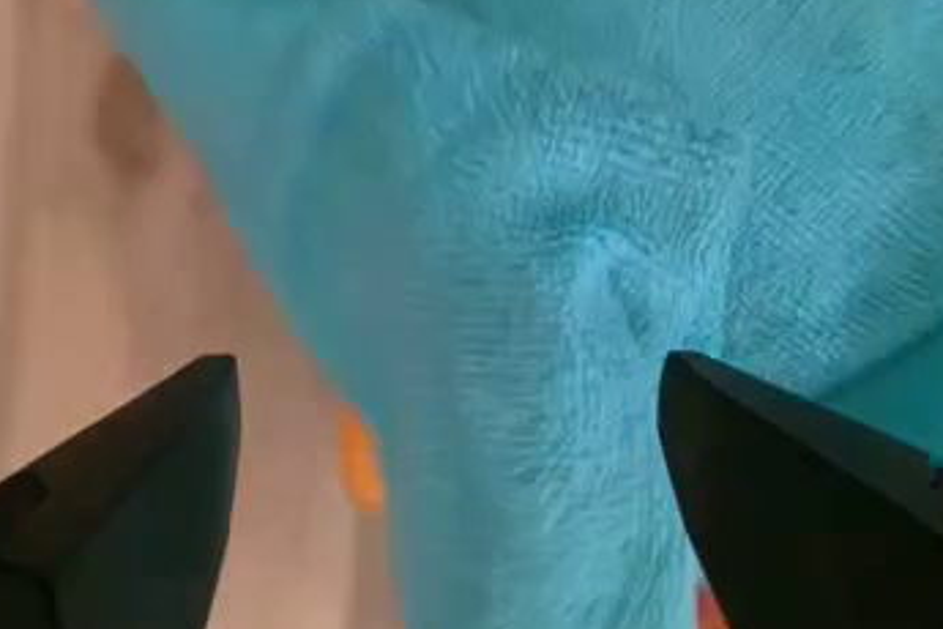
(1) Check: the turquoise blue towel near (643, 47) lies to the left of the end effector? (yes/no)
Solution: no
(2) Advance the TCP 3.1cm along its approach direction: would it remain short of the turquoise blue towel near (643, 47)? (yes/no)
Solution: yes
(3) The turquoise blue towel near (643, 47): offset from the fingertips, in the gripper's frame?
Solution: 3.9cm right, 3.1cm up, 7.0cm forward
